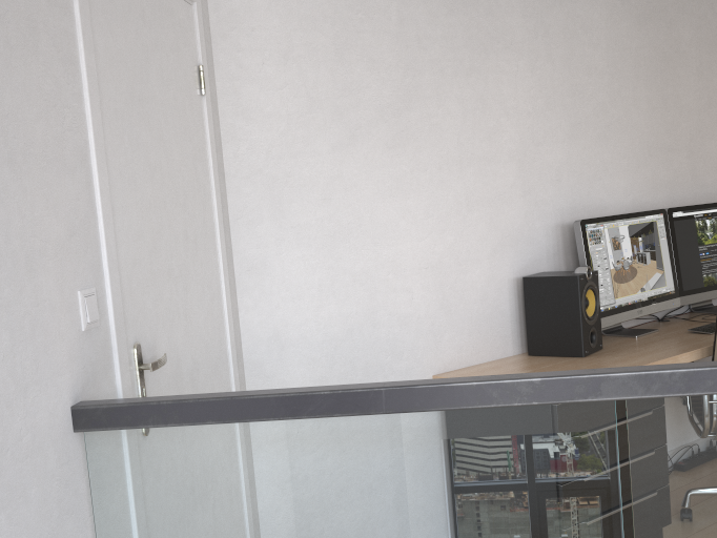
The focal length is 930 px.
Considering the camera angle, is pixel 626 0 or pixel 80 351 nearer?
pixel 80 351

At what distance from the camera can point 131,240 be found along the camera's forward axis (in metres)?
2.13

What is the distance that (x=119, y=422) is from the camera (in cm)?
173

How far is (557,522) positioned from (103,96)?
1.29 m

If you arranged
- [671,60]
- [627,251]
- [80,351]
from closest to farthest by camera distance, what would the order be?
[80,351], [627,251], [671,60]

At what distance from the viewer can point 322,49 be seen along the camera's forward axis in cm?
326

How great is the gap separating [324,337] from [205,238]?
71cm

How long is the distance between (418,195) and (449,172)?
0.19 meters

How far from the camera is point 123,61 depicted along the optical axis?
2.17 m

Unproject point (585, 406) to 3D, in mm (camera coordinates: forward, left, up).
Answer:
(1656, -403, -244)

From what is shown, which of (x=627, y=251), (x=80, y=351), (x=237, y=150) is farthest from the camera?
(x=627, y=251)

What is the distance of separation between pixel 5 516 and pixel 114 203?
78cm

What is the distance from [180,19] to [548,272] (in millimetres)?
1935

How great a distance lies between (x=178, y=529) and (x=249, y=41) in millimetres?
1808

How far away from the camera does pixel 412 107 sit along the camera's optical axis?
352 cm

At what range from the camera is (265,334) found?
3.11 meters

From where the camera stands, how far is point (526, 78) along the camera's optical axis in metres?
3.91

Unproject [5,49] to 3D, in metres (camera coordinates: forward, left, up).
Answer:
(1.61, 0.61, 0.38)

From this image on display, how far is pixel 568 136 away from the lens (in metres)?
4.08

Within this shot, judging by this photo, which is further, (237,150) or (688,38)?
(688,38)

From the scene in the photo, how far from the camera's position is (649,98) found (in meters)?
4.44

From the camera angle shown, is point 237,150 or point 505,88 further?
point 505,88

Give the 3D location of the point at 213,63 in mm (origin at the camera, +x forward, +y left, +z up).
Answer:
(2992, 462, 656)
